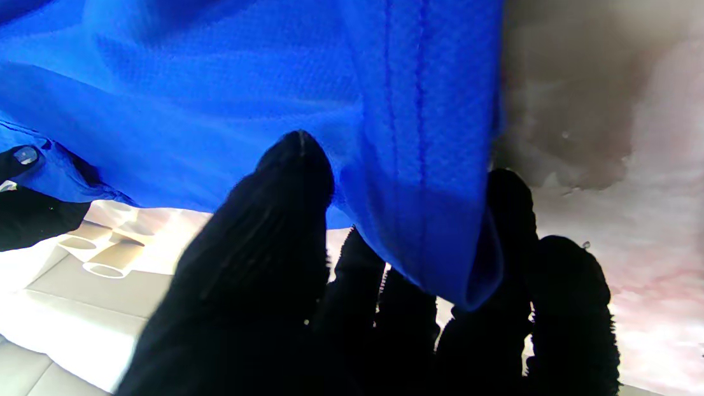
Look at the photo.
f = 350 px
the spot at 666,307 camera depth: 0.13 m
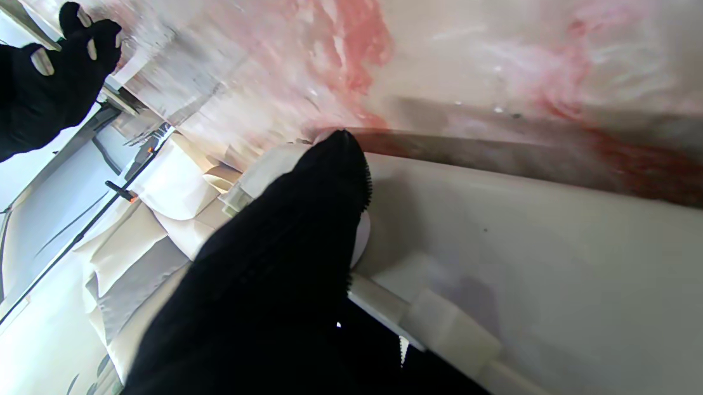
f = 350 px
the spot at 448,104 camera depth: 0.12 m
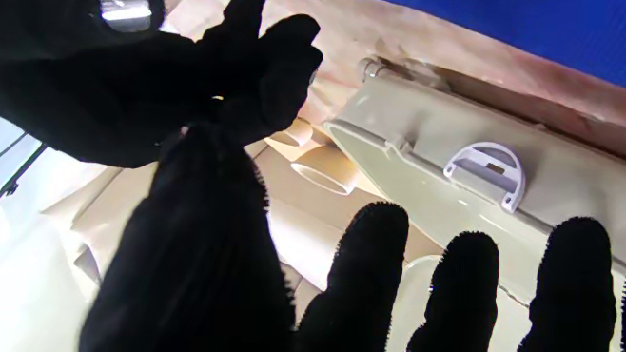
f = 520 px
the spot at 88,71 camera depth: 0.22 m
